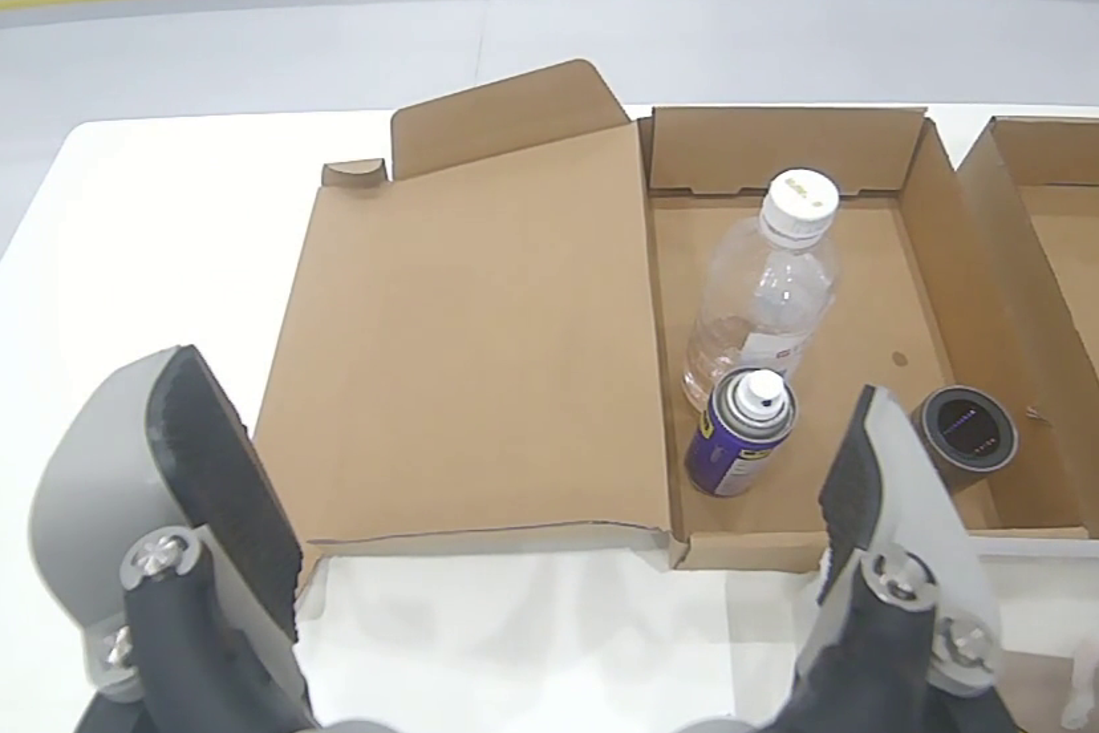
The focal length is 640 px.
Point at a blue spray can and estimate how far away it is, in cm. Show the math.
Pixel: (742, 429)
Edges: (706, 405), (769, 457)
Size in the image = √((769 - 706)² + (457 - 405)²) = 82 px
True size ≈ 4.4 cm
Depth = focal length × true size / size in the image = 640 × 4.4 / 82 = 34.3 cm
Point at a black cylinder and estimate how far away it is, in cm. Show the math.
Pixel: (966, 436)
Edges: (946, 388), (989, 474)
Size in the image = √((989 - 946)² + (474 - 388)²) = 96 px
True size ≈ 5.0 cm
Depth = focal length × true size / size in the image = 640 × 5.0 / 96 = 33.3 cm
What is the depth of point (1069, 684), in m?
0.332
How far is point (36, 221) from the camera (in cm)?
54.3
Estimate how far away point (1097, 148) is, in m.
0.471
